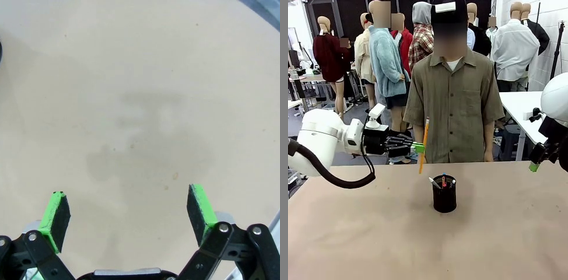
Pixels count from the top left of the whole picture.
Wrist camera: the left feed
How far into the scene is the spot at [15, 215], counting from the camera, in centimeters?
Answer: Roughly 30.6 cm from the viewpoint.
Distance, the spot at [4, 114] to the spot at [164, 141], in centimeters?
Answer: ~25.1 cm
Say the depth of the spot at [259, 250]. Answer in centimeters.
Answer: Maybe 7.3 cm.
Need depth of the spot at [164, 141] from the camera. Answer in centimeters.
Answer: 29.9 cm.
Quick one: depth of the spot at [110, 233], in centimeters?
Answer: 31.5 cm, roughly.
How far away from the viewer does the spot at [199, 83] sit, in centimeters?
Answer: Depth: 29.1 cm.
Where along the depth axis is the spot at [4, 114], counting from the camera, in centimeters?
Answer: 28.6 cm.
